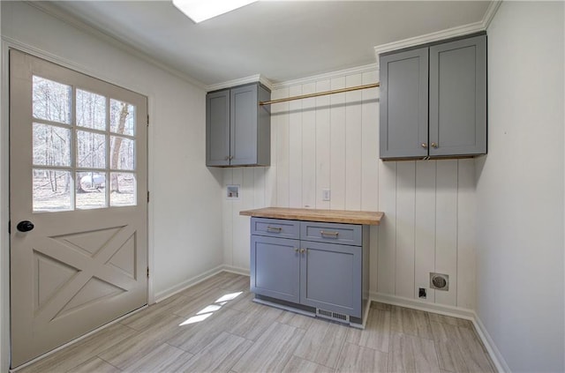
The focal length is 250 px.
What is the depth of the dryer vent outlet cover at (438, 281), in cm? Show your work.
Opposite edges: (429, 281), (449, 281)
Real span ≈ 18.2 cm
Span in the image = 449 - 429 = 20 px
Distance = focal length × real span / span in the image = 250 × 18.2 / 20 = 227.5 cm
